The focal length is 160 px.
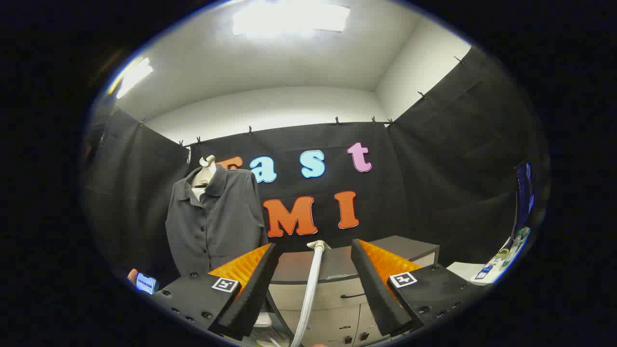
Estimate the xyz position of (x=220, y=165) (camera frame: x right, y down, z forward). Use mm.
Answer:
(-371, -66, 558)

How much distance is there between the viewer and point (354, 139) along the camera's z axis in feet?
4.556

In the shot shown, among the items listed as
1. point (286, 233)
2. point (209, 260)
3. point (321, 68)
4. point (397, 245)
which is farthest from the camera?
point (321, 68)

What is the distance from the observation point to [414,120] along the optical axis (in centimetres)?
110.4

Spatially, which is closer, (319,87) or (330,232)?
(330,232)

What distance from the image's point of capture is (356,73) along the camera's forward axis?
78.38 inches

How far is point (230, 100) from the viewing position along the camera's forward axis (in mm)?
2133

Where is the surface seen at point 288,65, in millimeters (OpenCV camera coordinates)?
(-374, -2021, 1783)

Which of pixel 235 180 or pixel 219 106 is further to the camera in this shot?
pixel 219 106

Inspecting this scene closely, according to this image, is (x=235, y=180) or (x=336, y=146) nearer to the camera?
(x=235, y=180)

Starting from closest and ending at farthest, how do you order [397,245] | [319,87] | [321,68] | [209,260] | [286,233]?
[209,260] → [397,245] → [286,233] → [321,68] → [319,87]

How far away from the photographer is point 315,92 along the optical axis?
2.290 m

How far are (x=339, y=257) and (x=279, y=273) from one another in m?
0.235

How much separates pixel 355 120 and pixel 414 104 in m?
1.165

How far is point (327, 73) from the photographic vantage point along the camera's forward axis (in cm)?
201.4

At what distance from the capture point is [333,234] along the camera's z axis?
44.54 inches

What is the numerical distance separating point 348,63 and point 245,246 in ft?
9.213

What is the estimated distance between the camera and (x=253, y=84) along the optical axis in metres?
2.090

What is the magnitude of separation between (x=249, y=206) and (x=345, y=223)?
2.802 feet

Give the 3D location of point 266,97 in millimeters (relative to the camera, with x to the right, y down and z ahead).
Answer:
(-747, -1558, 2186)

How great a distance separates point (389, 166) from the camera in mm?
1322

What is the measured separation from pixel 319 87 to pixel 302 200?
2360mm

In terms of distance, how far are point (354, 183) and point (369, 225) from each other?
41.0 cm
